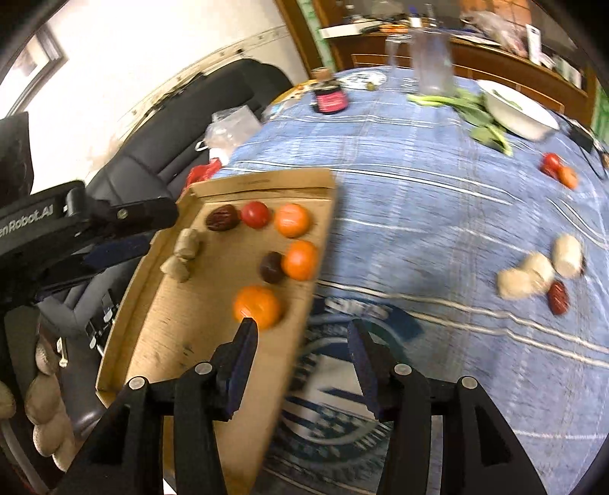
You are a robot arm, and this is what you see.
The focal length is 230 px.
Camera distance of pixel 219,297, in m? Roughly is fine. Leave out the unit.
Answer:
0.22
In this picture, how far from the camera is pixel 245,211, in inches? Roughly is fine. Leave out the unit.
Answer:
9
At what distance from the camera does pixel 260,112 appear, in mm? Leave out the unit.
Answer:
952
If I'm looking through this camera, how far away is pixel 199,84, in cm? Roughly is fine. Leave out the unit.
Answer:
83
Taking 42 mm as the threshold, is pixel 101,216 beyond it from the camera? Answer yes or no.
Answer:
yes
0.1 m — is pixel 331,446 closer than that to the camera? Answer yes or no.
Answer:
no
